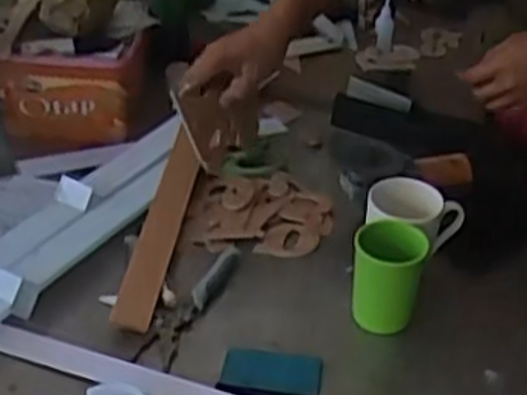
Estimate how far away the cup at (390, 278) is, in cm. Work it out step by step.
Edges: (398, 220), (369, 333)
Physical size ~ 12.3 cm
Size in the image = sqrt((398 - 369)**2 + (333 - 220)**2) = 117 px
Focal length ~ 850 px
Distance = focal length * physical size / size in the image = 850 * 12.3 / 117 = 89.4 cm
